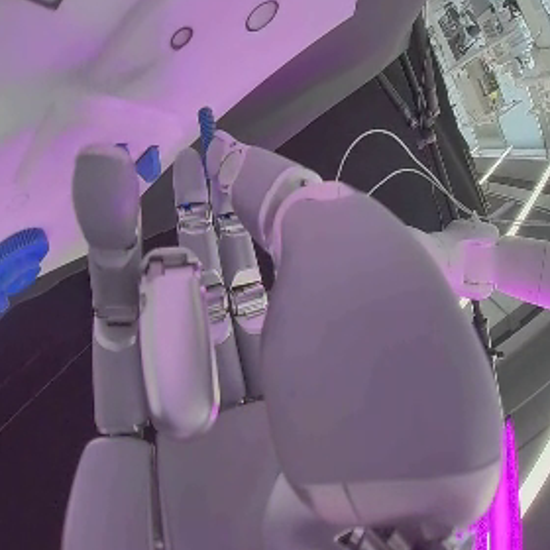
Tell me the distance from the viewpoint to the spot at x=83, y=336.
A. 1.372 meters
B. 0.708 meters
B. 0.708 meters
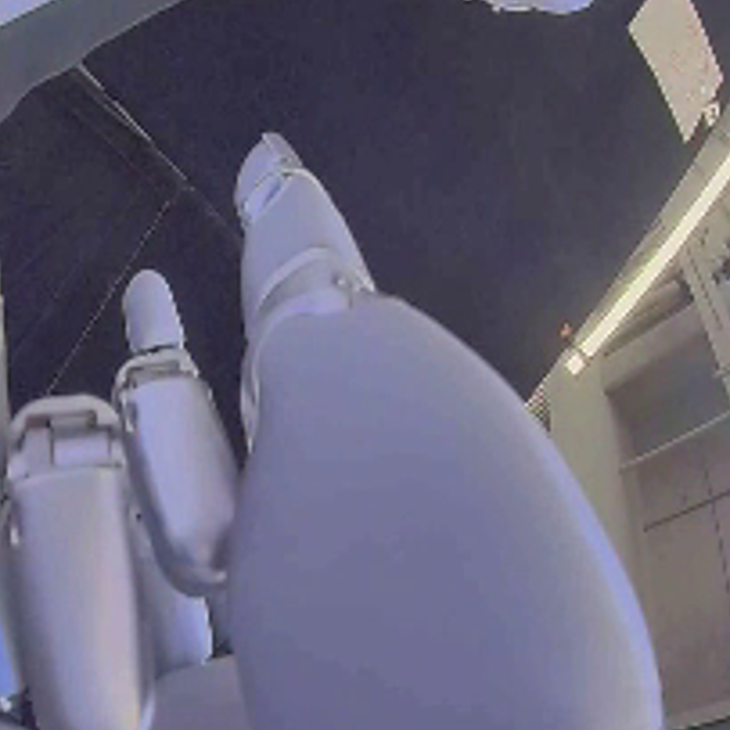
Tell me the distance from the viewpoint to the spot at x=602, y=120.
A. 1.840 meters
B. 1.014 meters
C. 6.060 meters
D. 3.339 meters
B. 1.014 meters
